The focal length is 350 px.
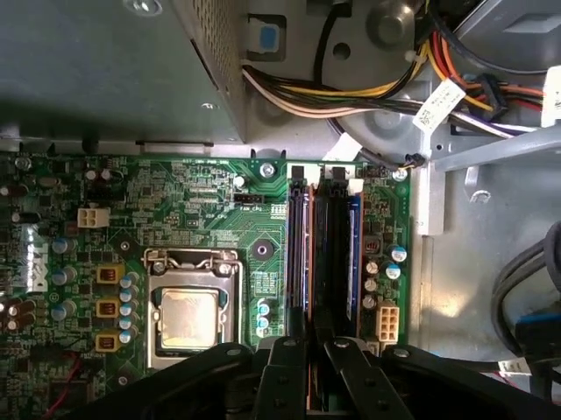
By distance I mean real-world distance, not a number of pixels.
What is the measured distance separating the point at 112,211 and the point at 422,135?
7.04 inches

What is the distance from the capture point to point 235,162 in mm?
188

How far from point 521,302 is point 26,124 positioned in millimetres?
286

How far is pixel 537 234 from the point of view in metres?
0.209

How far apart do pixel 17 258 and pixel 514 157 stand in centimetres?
24.5

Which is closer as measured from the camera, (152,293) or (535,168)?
(152,293)

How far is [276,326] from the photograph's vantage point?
190mm

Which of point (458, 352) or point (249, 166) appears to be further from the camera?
point (458, 352)

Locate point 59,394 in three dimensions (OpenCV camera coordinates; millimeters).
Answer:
(-123, 100, 190)

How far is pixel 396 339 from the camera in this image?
18.0 centimetres

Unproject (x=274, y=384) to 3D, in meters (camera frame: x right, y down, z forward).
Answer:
(-0.002, 0.043, 0.086)

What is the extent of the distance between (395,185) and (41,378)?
0.223 m

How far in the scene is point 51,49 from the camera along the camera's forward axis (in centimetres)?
7.8

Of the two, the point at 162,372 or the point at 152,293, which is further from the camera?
the point at 152,293

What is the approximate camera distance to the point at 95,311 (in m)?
0.189

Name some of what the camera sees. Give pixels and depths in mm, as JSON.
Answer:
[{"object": "processor socket", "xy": [188, 314], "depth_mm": 185}, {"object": "grey power supply", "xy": [106, 61], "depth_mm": 85}]

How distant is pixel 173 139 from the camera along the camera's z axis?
188mm

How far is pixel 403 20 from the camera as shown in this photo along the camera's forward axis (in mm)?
199
